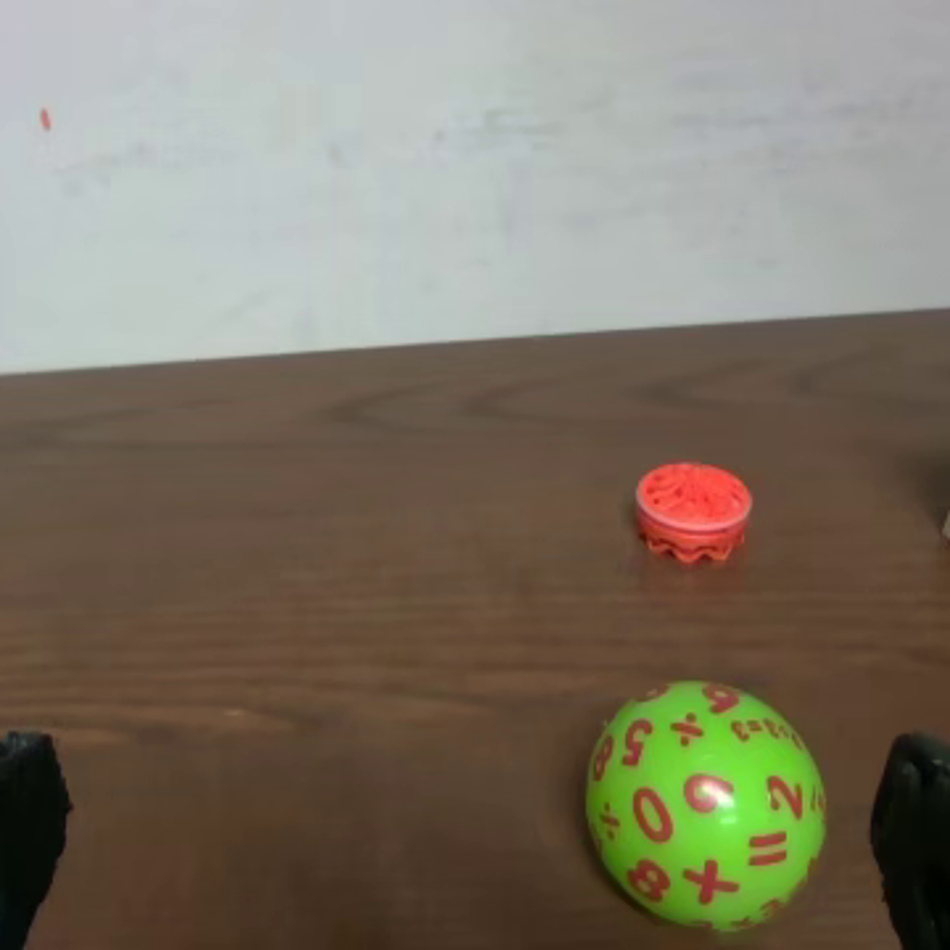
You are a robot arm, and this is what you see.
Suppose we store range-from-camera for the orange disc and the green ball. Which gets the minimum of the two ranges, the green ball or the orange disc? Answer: The green ball
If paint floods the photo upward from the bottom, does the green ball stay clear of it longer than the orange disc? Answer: No
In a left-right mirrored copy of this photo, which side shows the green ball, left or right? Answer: Left
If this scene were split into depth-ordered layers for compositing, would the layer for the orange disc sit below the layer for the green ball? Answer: Yes
